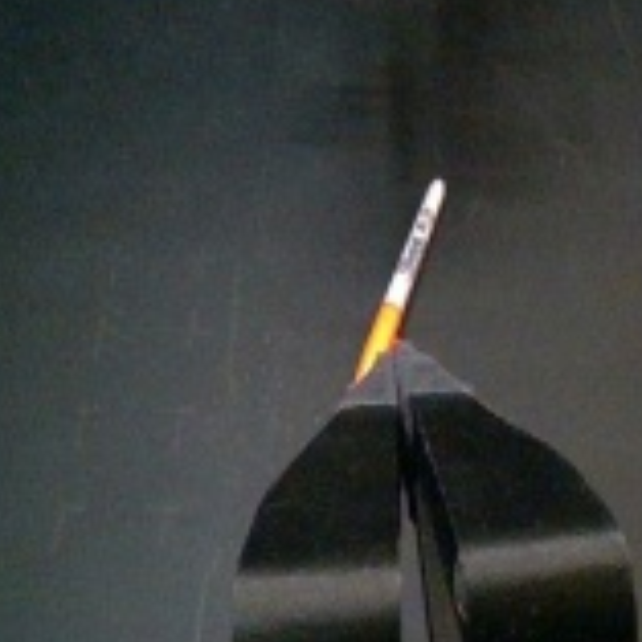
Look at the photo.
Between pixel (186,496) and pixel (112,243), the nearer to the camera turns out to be pixel (186,496).
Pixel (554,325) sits 33 centimeters from the camera.
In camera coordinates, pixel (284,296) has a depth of 34 centimeters.
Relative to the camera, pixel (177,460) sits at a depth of 31 centimeters.
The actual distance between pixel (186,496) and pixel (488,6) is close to 33 centimeters.
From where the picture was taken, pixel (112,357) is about 33 centimeters away.
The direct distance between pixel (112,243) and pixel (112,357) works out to 6 centimeters.
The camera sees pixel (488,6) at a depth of 44 centimeters.
